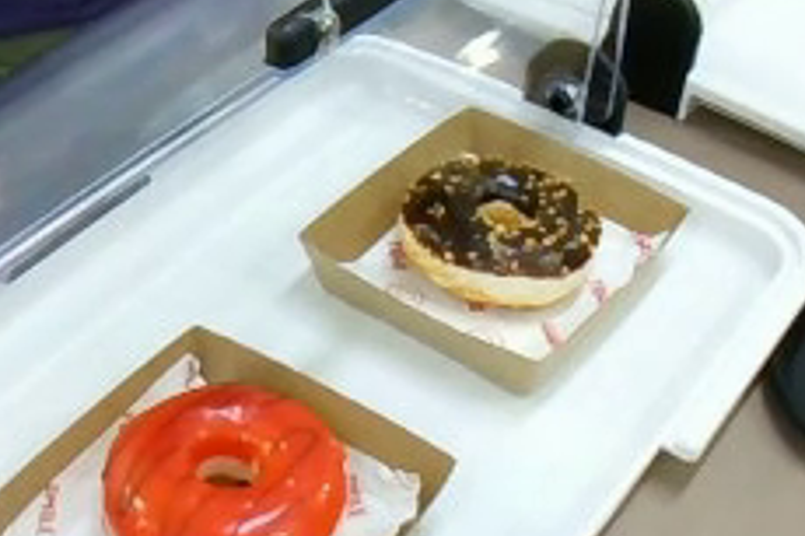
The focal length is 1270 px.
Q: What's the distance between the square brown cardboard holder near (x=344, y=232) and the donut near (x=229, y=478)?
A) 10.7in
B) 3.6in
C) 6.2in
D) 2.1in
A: C
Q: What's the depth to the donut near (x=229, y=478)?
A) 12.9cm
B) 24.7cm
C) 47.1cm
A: C
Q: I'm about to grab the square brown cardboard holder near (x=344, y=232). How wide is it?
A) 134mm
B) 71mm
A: A
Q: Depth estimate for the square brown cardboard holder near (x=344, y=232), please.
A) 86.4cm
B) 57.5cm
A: B
